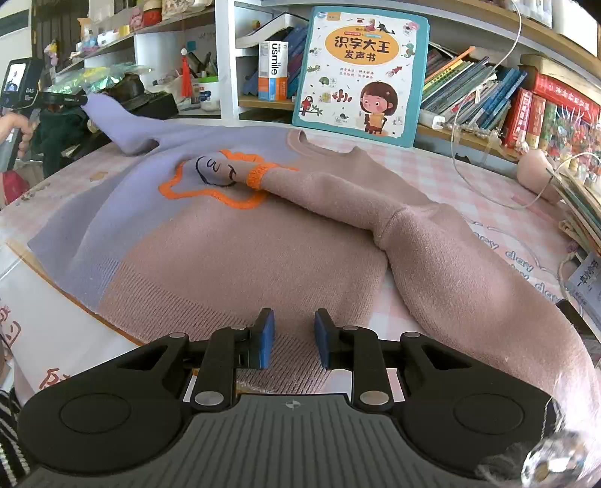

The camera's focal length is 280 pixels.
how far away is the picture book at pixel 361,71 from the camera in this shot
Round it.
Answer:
0.44 metres
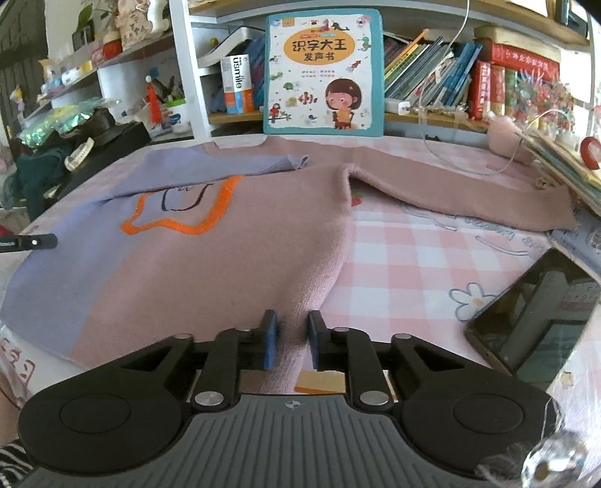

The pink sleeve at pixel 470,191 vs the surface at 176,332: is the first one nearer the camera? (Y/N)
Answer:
N
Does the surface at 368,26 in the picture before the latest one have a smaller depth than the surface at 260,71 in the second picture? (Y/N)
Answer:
Y
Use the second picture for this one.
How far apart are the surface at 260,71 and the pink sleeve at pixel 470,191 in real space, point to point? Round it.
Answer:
0.53 metres
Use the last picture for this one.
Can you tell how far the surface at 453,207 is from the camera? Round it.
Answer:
0.26 metres
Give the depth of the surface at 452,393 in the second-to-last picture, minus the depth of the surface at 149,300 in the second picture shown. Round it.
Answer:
-0.12 metres
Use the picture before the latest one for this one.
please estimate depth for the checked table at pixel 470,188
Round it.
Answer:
0.34 metres
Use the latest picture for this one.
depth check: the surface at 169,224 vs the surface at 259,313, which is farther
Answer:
the surface at 169,224
